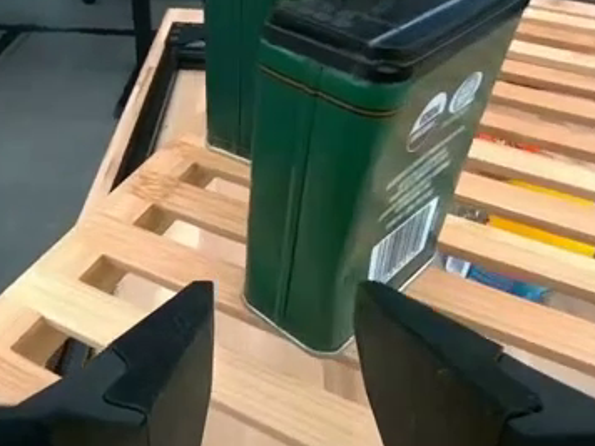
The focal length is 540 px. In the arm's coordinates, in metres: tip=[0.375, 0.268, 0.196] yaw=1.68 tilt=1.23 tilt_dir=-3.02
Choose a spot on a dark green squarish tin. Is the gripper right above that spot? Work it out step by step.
Dark green squarish tin: pixel (378, 146)
Where the gripper would land: (270, 390)
Error right in the image ≈ 0.020 m
Error up in the image ≈ 0.014 m
Image right, in the arm's axes = (cos(yaw), sin(yaw)) = (cos(1.68), sin(1.68)) = (-0.109, 0.994)
Image up, in the arm's axes = (-sin(yaw), cos(yaw)) = (-0.994, -0.109)
Move = error right × image right + error up × image up = 0.020 × (-0.109, 0.994) + 0.014 × (-0.994, -0.109) = (-0.016, 0.018) m
New position = tip + move = (0.375, 0.268) + (-0.016, 0.018) = (0.359, 0.286) m
Distance to move = √((-0.016)² + 0.018²) = 0.024 m
Lined up (within 0.02 m)? 0.024 ≥ 0.02, so no
